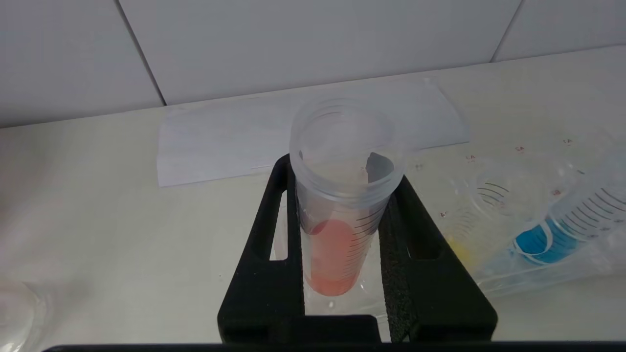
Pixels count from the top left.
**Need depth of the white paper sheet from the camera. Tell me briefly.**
Close to 31.1 cm.

